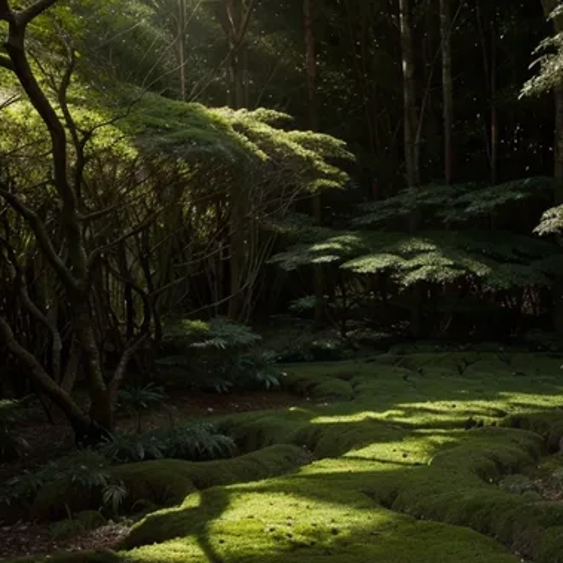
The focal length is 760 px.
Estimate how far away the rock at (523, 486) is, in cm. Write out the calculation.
Opposite edges: (499, 483), (540, 487)
Actual size: about 35.4 cm
Apparent size = sqrt((540 - 499)^2 + (487 - 483)^2) = 41 px
Depth = focal length * actual size / apparent size = 760 * 35.4 / 41 = 656.2 cm
